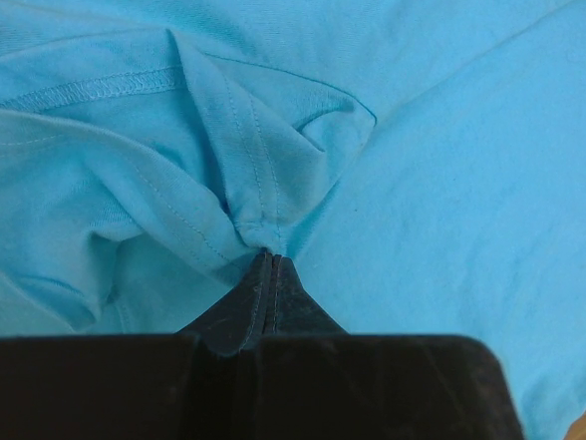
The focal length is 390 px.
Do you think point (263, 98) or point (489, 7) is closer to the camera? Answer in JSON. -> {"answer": "point (263, 98)"}
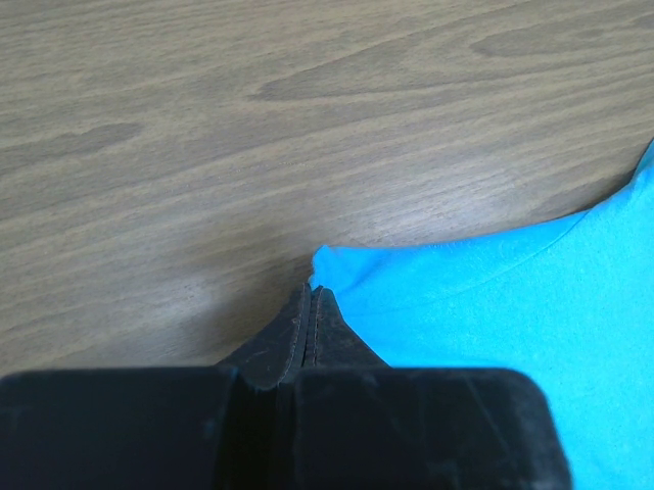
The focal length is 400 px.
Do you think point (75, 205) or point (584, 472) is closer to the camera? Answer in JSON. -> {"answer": "point (75, 205)"}
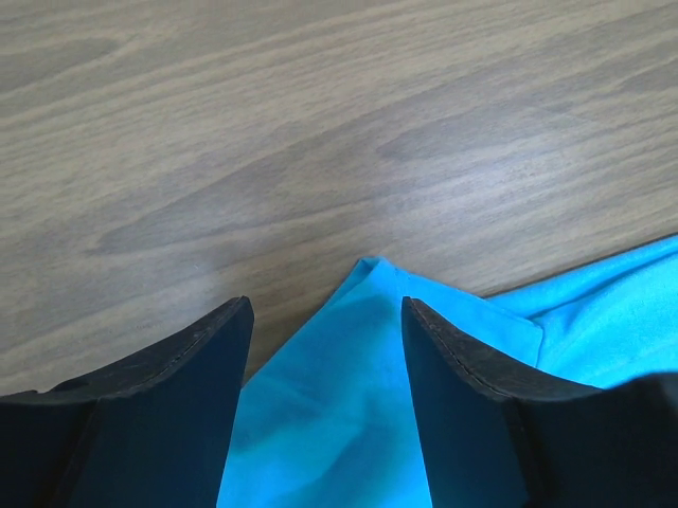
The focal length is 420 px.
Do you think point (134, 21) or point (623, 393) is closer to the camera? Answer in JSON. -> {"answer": "point (623, 393)"}
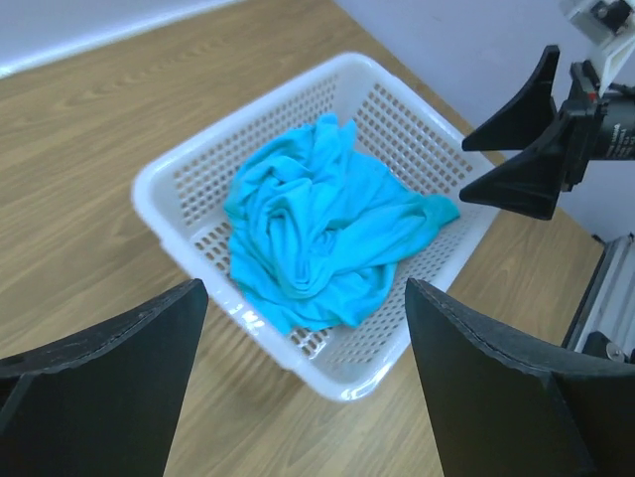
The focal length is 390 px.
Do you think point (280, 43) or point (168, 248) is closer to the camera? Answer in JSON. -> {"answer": "point (168, 248)"}
